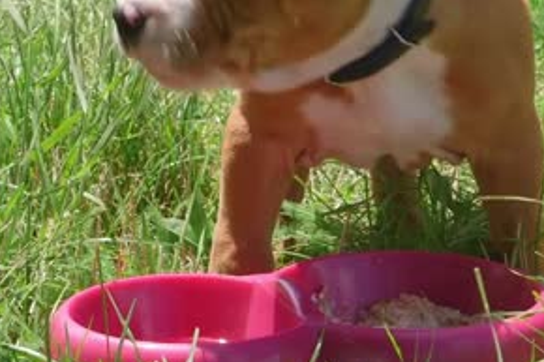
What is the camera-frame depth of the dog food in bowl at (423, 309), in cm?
299.0
